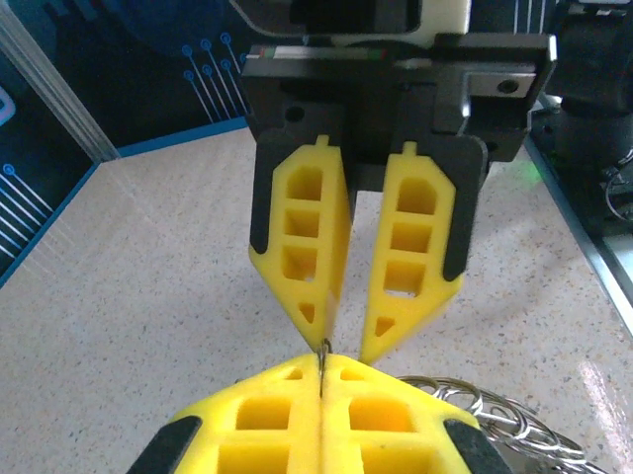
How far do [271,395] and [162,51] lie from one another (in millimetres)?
717

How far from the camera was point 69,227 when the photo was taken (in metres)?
0.60

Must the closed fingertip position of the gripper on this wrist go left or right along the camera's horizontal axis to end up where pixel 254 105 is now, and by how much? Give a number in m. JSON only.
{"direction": "left", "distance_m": 0.022}

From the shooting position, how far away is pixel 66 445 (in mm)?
330

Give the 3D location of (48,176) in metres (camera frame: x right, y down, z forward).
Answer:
(-0.480, -0.108, 0.683)

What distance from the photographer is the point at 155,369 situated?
14.14 inches

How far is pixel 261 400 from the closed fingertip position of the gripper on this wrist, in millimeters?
25

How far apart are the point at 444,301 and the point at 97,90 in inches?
31.55

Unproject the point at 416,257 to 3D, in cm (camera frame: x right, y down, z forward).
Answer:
(2.8, 0.6, 10.7)

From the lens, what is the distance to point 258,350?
1.121ft

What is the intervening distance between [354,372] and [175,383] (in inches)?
12.24

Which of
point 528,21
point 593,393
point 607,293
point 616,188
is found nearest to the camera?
point 593,393

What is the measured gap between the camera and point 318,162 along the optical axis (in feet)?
0.37

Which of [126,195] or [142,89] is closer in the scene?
[126,195]

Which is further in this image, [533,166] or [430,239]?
[533,166]

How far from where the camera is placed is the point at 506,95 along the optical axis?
0.394 ft

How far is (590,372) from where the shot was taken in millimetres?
253

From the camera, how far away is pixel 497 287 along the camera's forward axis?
0.32 m

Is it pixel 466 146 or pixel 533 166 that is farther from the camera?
pixel 533 166

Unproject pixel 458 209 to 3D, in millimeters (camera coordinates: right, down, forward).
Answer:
(39, -7, 105)

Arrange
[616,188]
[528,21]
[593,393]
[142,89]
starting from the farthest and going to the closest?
[142,89] > [528,21] > [616,188] > [593,393]

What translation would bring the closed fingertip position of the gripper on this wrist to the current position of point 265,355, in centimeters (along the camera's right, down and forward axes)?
(-4.6, 7.0, 24.3)

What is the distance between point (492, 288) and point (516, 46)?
0.24 meters

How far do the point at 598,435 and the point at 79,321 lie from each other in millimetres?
489

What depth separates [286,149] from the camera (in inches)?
4.53

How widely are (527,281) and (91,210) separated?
2.044ft

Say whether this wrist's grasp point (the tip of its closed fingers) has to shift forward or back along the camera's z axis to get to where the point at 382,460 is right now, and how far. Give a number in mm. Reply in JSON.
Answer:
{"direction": "back", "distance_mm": 33}
